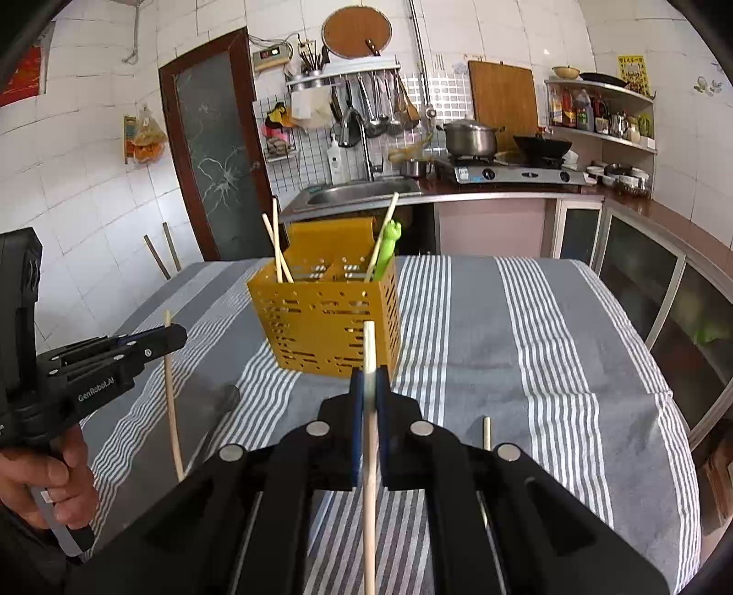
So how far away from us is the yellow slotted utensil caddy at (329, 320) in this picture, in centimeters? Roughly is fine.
29
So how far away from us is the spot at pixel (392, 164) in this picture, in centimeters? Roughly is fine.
137
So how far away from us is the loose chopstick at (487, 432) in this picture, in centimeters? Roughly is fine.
23
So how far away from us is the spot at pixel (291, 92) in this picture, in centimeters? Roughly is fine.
109
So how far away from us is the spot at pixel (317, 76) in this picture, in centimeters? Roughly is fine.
107
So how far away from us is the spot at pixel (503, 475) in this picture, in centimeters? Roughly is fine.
6
